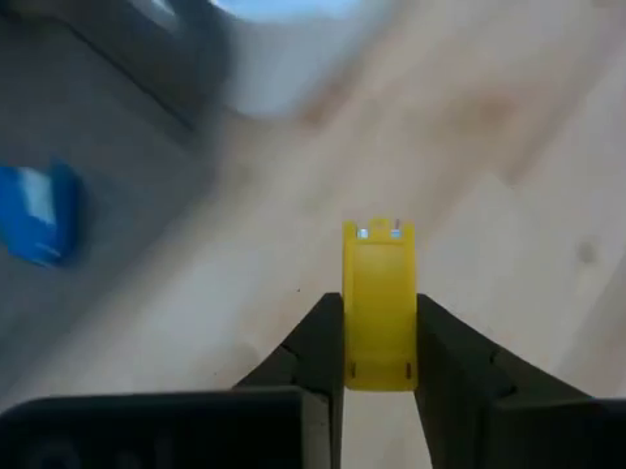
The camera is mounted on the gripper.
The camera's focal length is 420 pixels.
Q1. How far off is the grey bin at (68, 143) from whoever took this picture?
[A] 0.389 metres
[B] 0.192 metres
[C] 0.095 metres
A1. B

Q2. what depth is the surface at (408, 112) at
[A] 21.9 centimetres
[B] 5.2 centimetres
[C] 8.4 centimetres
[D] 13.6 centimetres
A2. A

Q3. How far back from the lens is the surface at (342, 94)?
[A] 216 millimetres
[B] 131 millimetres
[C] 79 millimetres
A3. A

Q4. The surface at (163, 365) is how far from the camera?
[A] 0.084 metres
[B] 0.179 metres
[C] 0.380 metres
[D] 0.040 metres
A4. B

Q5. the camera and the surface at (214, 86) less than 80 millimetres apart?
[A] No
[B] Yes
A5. A

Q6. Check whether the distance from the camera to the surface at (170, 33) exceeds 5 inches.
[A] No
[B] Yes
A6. B

